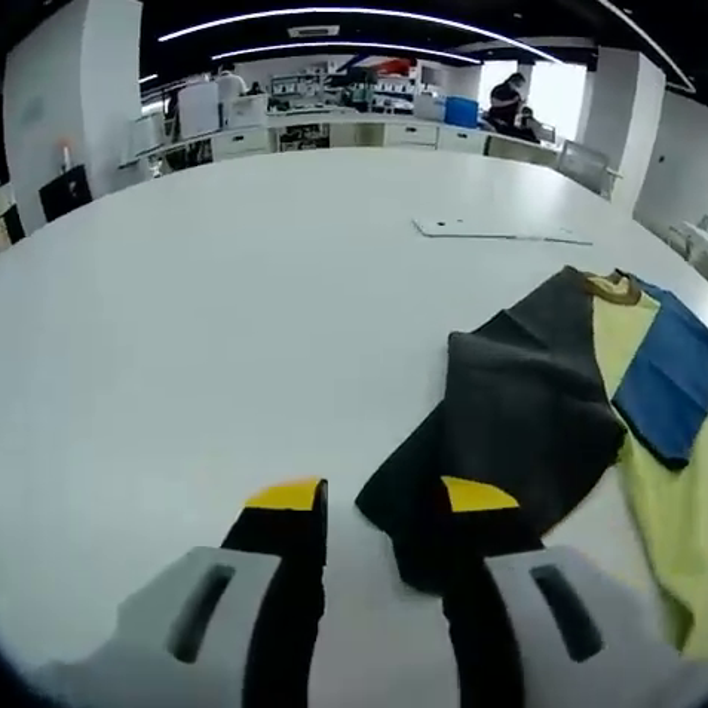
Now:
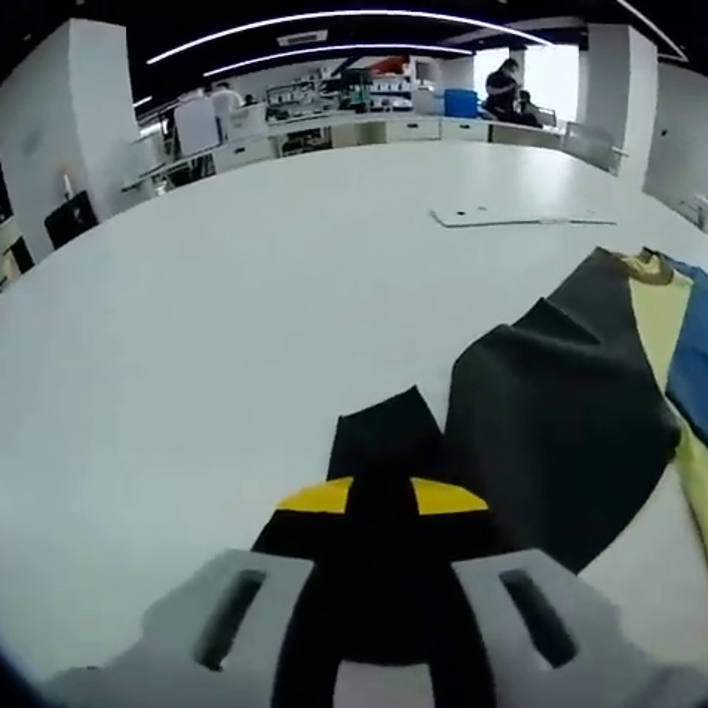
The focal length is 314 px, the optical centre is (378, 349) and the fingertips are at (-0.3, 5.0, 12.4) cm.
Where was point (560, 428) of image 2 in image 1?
[504, 425]
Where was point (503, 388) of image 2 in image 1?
[456, 387]
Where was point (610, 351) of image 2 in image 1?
[563, 361]
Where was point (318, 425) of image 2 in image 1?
[297, 419]
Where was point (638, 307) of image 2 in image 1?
[599, 324]
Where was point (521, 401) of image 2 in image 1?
[470, 402]
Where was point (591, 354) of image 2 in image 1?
[543, 362]
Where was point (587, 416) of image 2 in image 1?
[531, 417]
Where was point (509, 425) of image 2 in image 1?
[457, 419]
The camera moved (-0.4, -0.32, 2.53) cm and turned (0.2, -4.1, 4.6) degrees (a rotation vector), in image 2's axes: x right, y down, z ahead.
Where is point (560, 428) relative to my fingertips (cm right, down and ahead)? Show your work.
Match in image 1: (504, 425)
Lens distortion: too large to triangulate
Depth: about 13.3 cm
Right of the camera: about 9.0 cm
Down from the camera: about 3.9 cm
Offset = (right, down, depth) - fingertips = (9.0, 3.9, 13.3) - (-0.3, 5.0, 12.4) = (9.3, -1.1, 0.9) cm
Between the fingers? no
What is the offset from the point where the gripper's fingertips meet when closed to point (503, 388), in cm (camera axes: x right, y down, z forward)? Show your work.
Match in image 1: (456, 387)
Lens distortion: too large to triangulate
Depth: about 15.2 cm
Right of the camera: about 6.5 cm
Down from the camera: about 2.0 cm
Offset = (right, down, depth) - fingertips = (6.5, 2.0, 15.2) - (-0.3, 5.0, 12.4) = (6.8, -3.0, 2.8) cm
Between the fingers? no
